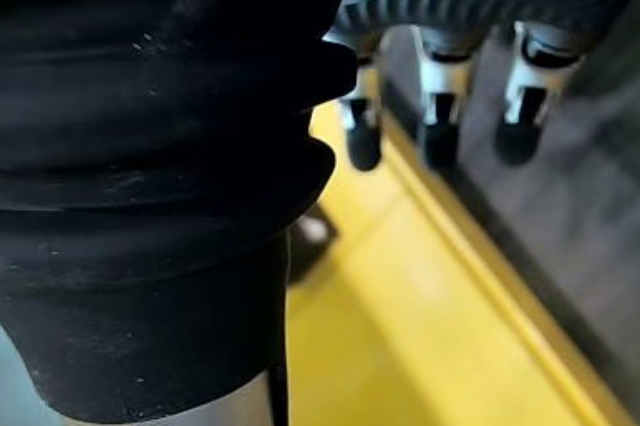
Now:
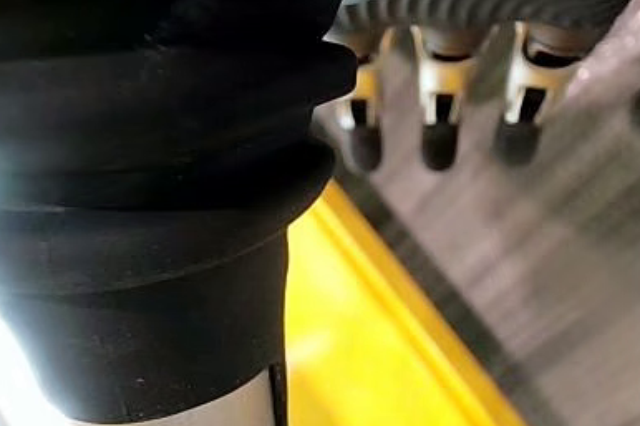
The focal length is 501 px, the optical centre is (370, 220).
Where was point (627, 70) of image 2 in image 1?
out of view
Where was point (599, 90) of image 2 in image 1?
out of view
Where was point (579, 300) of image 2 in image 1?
out of view
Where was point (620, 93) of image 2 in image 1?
out of view
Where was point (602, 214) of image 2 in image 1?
out of view
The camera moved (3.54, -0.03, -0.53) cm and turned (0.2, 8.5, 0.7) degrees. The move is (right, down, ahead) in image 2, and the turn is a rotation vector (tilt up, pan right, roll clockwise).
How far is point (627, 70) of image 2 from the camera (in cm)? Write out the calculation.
In image 1: out of view, so can't triangulate
Depth by eye ≈ 53.1 cm
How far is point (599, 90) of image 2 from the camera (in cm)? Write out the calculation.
In image 1: out of view, so can't triangulate
Depth by eye ≈ 54.7 cm
